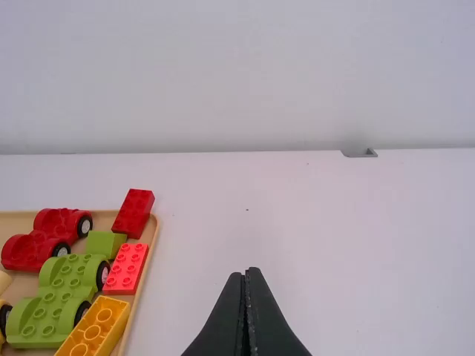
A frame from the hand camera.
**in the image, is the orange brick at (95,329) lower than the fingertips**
Yes.

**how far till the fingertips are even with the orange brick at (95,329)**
About 0.092m, forward only.

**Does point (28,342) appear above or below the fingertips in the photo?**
Point (28,342) appears below the fingertips in the photo.

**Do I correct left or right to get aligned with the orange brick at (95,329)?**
Pretty sure it's left.

